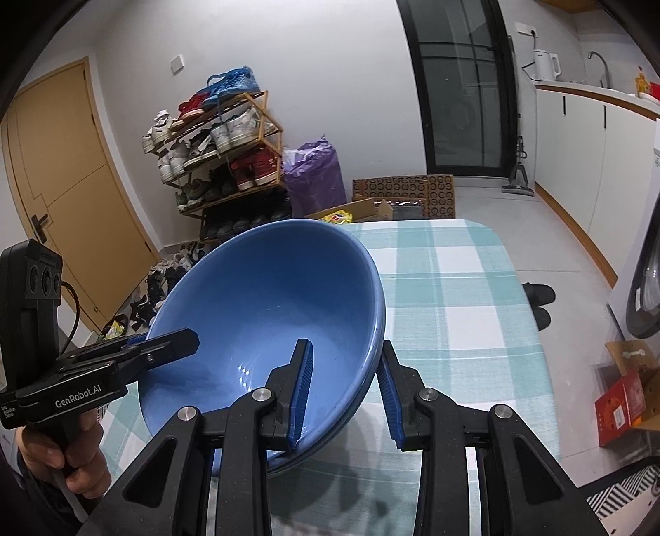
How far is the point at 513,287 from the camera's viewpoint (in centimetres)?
33.3

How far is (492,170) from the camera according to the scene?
1528 mm

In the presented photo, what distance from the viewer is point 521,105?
1.08 meters

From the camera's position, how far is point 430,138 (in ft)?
4.90

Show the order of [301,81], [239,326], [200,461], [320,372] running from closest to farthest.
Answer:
[200,461]
[320,372]
[239,326]
[301,81]

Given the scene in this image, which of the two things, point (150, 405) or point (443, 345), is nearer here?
point (150, 405)

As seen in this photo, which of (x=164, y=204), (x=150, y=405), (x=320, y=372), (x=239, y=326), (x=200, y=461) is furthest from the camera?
(x=164, y=204)

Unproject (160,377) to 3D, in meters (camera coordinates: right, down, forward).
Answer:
(-0.125, 0.063, 0.132)

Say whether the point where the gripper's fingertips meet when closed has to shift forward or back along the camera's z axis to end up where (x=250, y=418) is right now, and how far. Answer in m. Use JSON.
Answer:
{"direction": "back", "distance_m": 0.064}

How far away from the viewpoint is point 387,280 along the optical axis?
0.41m

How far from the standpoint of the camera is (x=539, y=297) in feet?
2.53

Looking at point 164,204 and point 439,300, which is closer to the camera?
point 439,300

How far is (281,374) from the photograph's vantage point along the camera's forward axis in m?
0.09

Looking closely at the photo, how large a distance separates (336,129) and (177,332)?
3.809ft

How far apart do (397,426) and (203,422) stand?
63 mm

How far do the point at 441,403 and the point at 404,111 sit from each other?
1188mm

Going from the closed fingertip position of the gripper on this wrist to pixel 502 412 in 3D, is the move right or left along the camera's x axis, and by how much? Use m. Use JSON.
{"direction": "right", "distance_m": 0.051}

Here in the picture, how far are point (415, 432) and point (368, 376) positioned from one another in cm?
3.0

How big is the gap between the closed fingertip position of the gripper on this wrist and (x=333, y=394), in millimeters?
39

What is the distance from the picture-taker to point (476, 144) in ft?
4.73

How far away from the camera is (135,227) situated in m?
1.54

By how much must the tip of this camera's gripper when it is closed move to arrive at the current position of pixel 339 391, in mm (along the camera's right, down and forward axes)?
(-3, 29, 17)

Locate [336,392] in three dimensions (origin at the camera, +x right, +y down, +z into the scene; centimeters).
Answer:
(-0.4, 6.7, 14.8)

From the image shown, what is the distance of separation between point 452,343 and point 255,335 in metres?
0.23

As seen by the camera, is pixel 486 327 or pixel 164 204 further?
pixel 164 204

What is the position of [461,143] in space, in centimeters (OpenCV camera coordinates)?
(86.2, -102.2, 147.3)
